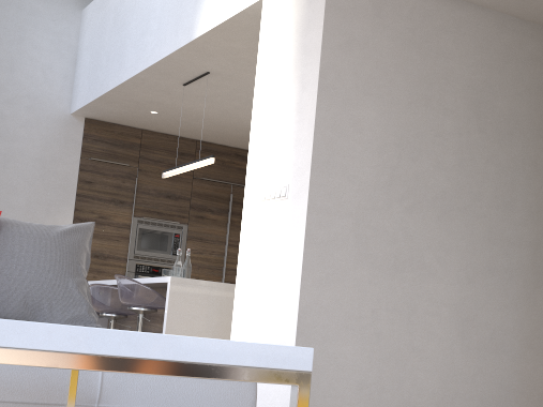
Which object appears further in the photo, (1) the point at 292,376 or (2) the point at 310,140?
(2) the point at 310,140

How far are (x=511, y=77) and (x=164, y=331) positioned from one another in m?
2.74

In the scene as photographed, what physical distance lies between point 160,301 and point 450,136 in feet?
7.67

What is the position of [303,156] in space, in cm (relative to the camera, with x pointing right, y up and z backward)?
(17, 24, -497)

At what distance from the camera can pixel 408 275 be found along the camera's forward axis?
5116mm

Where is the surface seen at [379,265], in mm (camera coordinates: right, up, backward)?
(575, -328, -5035)

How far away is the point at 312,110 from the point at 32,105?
191 inches

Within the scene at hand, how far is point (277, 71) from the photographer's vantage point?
5390mm

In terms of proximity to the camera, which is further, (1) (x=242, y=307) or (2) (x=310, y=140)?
(1) (x=242, y=307)

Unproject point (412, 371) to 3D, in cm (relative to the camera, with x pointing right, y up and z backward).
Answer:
(76, -90, -508)

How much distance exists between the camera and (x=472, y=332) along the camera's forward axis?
5.29 m

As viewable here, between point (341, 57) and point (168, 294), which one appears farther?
point (168, 294)

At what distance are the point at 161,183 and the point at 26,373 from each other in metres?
7.14

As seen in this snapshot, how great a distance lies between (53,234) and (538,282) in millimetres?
3191

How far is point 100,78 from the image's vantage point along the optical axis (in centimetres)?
853

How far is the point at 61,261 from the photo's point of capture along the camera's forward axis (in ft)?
11.0

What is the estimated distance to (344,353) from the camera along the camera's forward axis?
4881 millimetres

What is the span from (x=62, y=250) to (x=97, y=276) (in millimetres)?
5959

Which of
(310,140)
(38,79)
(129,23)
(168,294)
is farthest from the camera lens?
(38,79)

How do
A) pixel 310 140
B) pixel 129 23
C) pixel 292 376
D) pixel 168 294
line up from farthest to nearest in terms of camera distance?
pixel 129 23
pixel 168 294
pixel 310 140
pixel 292 376

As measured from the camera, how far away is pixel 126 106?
344 inches

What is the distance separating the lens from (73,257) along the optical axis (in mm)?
3409

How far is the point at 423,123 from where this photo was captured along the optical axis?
17.2ft
